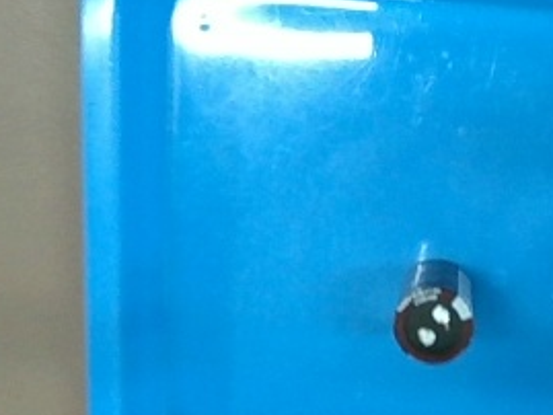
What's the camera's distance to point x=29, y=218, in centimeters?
Looks like 36.5 centimeters.

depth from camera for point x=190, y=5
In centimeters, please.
Somewhere near 33.5 centimeters.

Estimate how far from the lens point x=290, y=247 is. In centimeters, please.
Roughly 34.3 centimeters from the viewpoint.

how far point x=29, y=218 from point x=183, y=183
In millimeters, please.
Around 71 millimeters.

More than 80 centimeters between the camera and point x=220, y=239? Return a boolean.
False

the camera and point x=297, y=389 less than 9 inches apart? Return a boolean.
False

